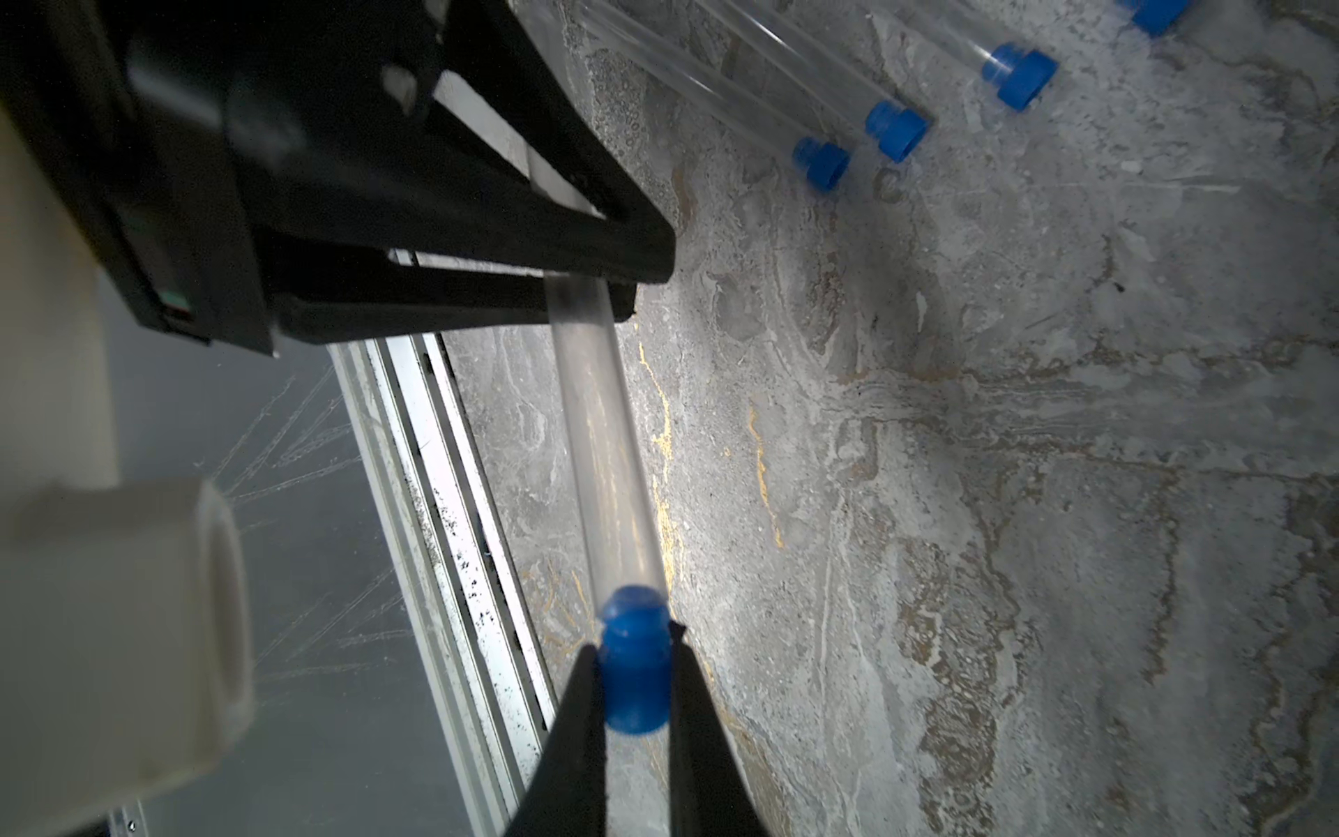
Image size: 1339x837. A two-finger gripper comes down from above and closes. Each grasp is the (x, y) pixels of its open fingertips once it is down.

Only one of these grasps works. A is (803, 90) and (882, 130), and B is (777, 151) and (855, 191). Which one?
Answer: B

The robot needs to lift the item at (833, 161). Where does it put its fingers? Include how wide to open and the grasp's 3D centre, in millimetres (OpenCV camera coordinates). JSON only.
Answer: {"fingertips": [[778, 139], [859, 193]], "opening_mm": 43, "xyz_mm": [73, -99, 203]}

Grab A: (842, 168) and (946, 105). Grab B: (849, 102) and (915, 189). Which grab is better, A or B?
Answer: B

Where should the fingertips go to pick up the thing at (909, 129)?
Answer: [[875, 93], [910, 181]]

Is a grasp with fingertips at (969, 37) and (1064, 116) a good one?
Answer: Yes

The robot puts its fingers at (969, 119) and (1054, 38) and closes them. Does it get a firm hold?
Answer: Yes

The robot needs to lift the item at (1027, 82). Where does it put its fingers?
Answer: [[969, 126], [1051, 34]]

